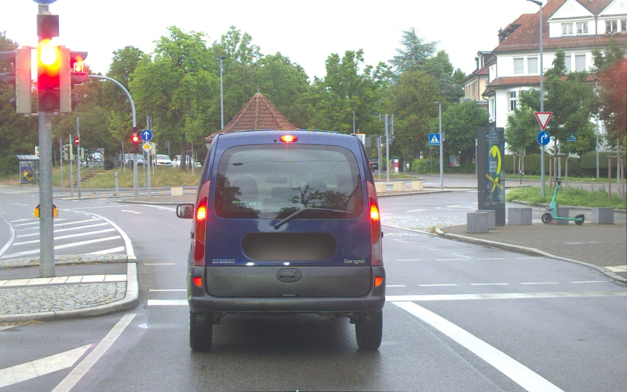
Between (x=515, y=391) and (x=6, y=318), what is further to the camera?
(x=6, y=318)

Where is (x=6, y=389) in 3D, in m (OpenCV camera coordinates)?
(-2.17, 1.39, 7.94)

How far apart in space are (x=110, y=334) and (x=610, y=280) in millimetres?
7853

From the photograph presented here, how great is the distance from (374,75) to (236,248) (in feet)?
235

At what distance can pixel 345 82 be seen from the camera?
79.8 m

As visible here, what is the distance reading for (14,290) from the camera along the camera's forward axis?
1429cm

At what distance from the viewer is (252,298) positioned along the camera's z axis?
344 inches

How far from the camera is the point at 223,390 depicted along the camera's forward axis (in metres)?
7.79

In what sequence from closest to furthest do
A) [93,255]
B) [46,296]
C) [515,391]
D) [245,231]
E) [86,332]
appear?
[515,391] < [245,231] < [86,332] < [46,296] < [93,255]

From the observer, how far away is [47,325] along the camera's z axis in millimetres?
11095

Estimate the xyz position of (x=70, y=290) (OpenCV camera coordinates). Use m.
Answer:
(-2.86, 1.17, 13.28)

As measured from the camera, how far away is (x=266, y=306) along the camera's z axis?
8669 mm

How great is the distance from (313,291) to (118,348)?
1.99 metres

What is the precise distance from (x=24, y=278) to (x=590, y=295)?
25.8 ft

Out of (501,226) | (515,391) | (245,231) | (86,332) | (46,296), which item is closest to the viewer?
(515,391)

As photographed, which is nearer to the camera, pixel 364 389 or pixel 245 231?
pixel 364 389

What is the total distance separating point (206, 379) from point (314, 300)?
104 cm

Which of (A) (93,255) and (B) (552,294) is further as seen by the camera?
(A) (93,255)

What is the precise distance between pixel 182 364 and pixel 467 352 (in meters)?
2.40

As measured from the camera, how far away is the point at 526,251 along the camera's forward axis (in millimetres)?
20615

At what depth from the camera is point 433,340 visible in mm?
10132

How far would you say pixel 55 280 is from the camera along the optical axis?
605 inches

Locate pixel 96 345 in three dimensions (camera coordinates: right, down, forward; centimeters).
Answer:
(-185, 131, 964)
